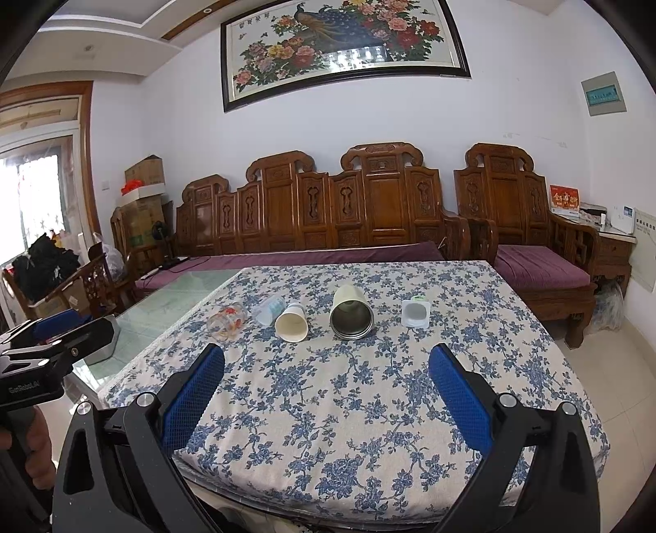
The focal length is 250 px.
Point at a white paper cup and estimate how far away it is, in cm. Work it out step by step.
Location: (290, 324)
Endpoints: (287, 306), (294, 342)
Apparent span = √((294 - 287)² + (342 - 306)²) = 37 px
True span ≈ 8.0 cm
Distance = focal length × true span / apparent span = 250 × 8.0 / 37 = 54.1 cm
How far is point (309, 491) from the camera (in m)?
0.22
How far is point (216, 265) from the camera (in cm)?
159.6
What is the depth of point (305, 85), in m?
1.38
